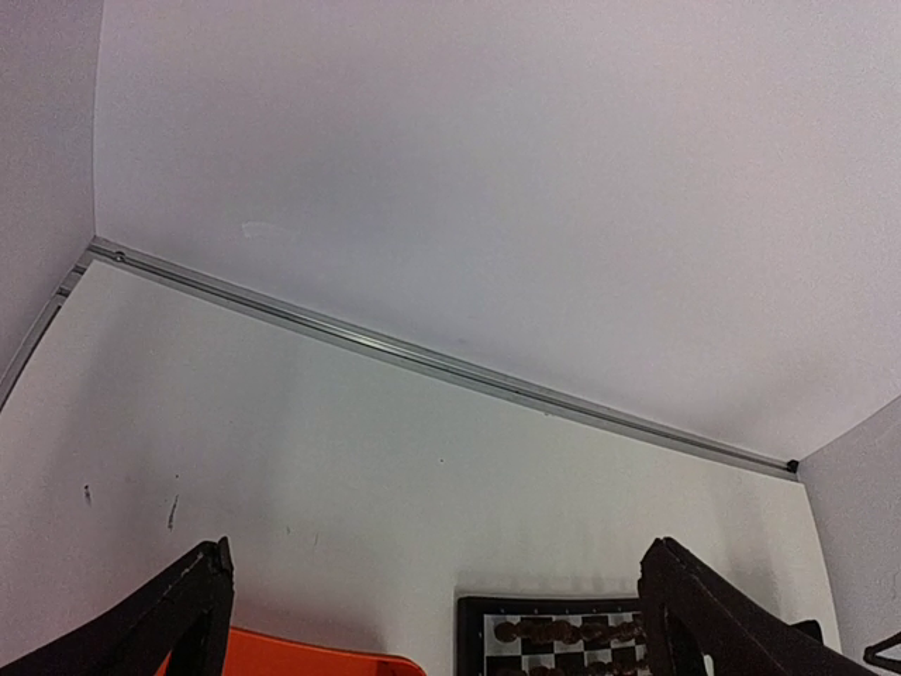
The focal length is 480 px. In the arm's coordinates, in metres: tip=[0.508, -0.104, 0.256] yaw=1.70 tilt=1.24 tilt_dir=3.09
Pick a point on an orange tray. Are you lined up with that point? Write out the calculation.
Orange tray: at (283, 655)
Going straight down, the gripper lands at: (275, 637)
Offset right in the picture ≈ 0.014 m
Offset up in the picture ≈ -0.007 m
Picture right, in the arm's axes = (cos(yaw), sin(yaw)) = (cos(1.70), sin(1.70)) = (-0.129, 0.992)
Picture up, in the arm's axes = (-sin(yaw), cos(yaw)) = (-0.992, -0.129)
Move = offset right · picture right + offset up · picture up = 0.014 · (-0.129, 0.992) + (-0.007) · (-0.992, -0.129) = (0.005, 0.015) m
New position = tip + move = (0.508, -0.104) + (0.005, 0.015) = (0.513, -0.089) m
Distance to move = √(0.005² + 0.015²) = 0.016 m
Lined up (within 0.02 m)? 0.016 < 0.02, so yes
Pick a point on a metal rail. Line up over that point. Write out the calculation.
Metal rail: at (424, 359)
Going straight down, the gripper lands at: (275, 637)
Offset right in the picture ≈ 0.110 m
Offset up in the picture ≈ 0.281 m
Picture right, in the arm's axes = (cos(yaw), sin(yaw)) = (cos(1.70), sin(1.70)) = (-0.129, 0.992)
Picture up, in the arm's axes = (-sin(yaw), cos(yaw)) = (-0.992, -0.129)
Move = offset right · picture right + offset up · picture up = 0.110 · (-0.129, 0.992) + 0.281 · (-0.992, -0.129) = (-0.293, 0.073) m
New position = tip + move = (0.508, -0.104) + (-0.293, 0.073) = (0.215, -0.031) m
Distance to move = √((-0.293)² + 0.073²) = 0.302 m
Lined up before moving (within 0.02 m)? 0.302 ≥ 0.02, so no
